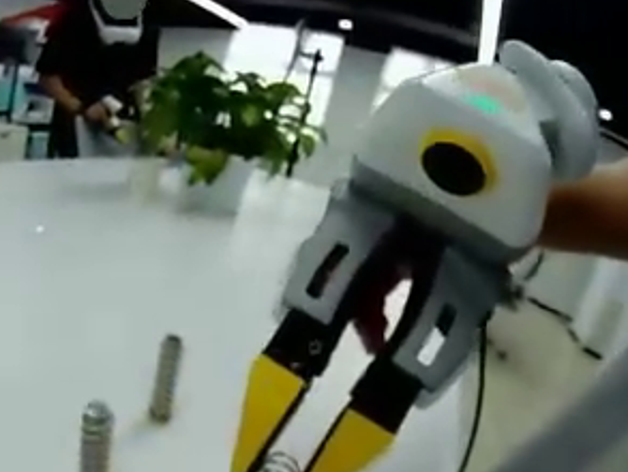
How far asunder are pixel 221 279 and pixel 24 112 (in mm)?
4222

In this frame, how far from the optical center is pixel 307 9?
469.9 centimetres

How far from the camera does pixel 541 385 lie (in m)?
2.69

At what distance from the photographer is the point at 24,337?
0.980 ft

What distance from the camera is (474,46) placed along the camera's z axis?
4.32 m

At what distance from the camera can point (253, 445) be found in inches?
5.77

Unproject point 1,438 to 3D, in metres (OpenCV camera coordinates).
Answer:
(-0.177, 0.104, 0.192)

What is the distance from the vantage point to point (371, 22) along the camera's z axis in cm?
456.0

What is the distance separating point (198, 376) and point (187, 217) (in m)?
0.55

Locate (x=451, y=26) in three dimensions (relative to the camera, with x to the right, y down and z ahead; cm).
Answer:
(143.0, -224.2, 423.9)

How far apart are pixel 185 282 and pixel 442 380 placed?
1.313 ft

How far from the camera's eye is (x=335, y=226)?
0.19m

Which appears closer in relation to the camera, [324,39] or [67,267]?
[67,267]

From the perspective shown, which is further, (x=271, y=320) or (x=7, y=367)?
(x=271, y=320)

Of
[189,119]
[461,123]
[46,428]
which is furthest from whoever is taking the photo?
[189,119]

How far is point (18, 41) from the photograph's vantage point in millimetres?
2963

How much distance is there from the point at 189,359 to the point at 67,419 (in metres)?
0.12

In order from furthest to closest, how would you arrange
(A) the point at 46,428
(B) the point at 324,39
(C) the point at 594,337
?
1. (B) the point at 324,39
2. (C) the point at 594,337
3. (A) the point at 46,428

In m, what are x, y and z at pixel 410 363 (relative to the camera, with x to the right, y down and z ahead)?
(0.037, 0.046, 0.163)

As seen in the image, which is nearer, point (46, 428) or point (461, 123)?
point (461, 123)

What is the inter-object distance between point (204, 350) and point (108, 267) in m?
0.20

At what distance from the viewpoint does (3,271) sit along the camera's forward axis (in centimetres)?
40.5

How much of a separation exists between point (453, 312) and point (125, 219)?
0.66 metres
